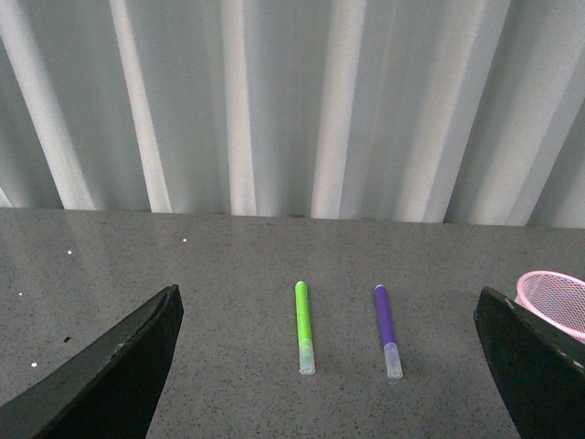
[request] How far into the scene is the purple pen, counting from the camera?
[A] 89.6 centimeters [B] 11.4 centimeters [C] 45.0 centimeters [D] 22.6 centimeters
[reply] C
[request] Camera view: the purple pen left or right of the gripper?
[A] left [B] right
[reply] B
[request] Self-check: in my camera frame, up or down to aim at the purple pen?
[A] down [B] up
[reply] A
